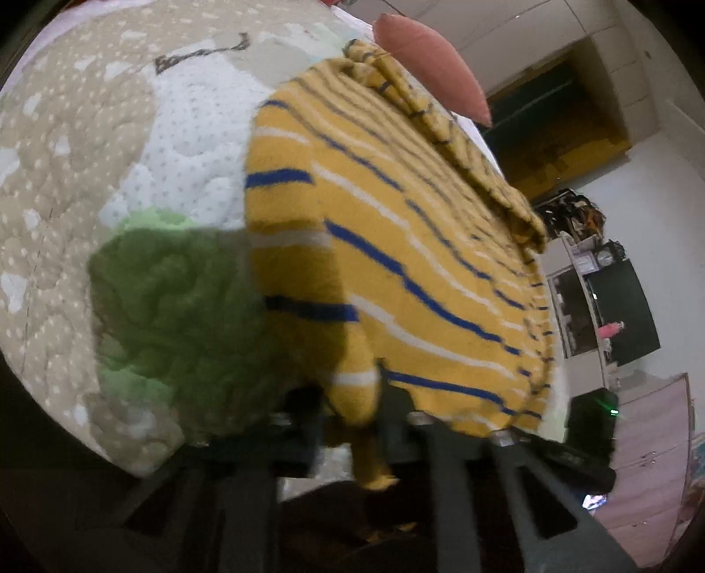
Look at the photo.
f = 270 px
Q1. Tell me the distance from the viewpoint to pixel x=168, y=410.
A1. about 6.4 centimetres

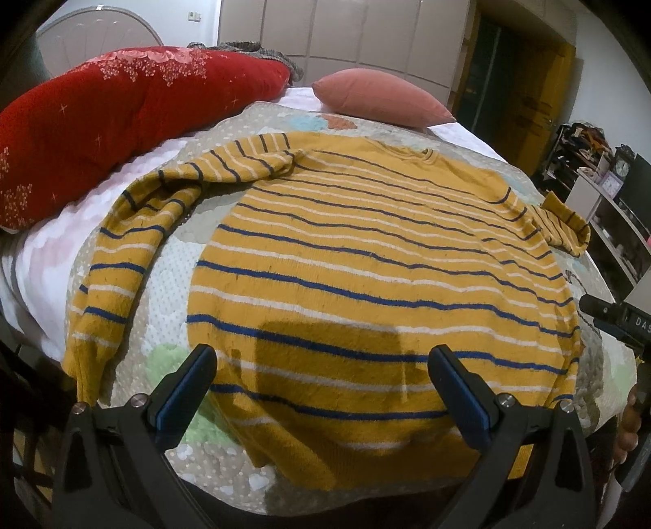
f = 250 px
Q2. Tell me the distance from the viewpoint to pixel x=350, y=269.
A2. about 18.1 centimetres

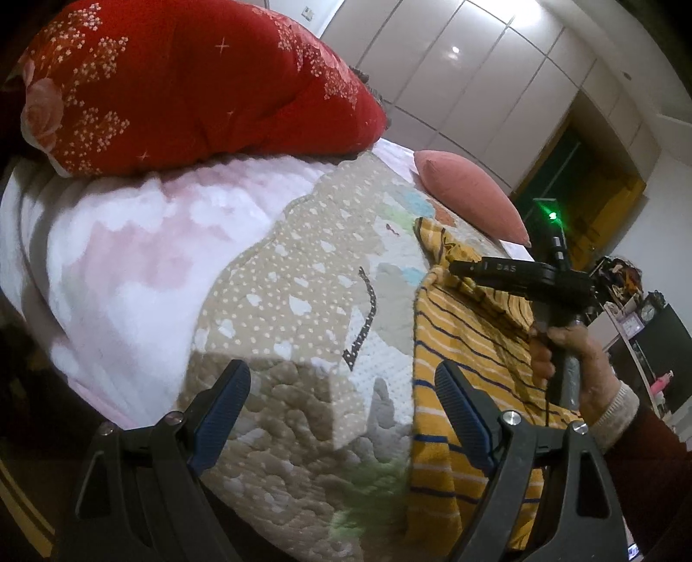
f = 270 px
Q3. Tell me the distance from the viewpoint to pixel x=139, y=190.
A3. about 18.3 centimetres

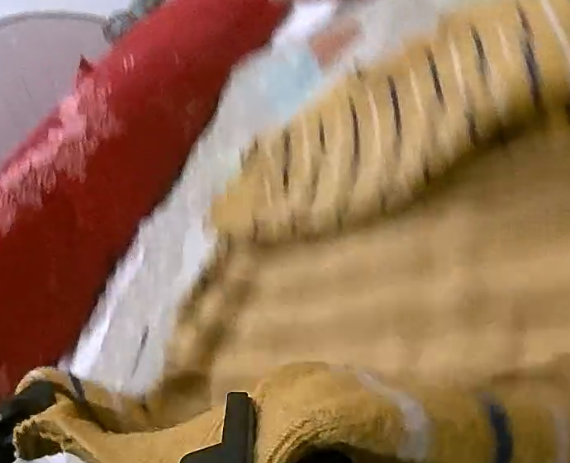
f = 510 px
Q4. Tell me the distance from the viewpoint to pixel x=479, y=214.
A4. about 26.3 centimetres

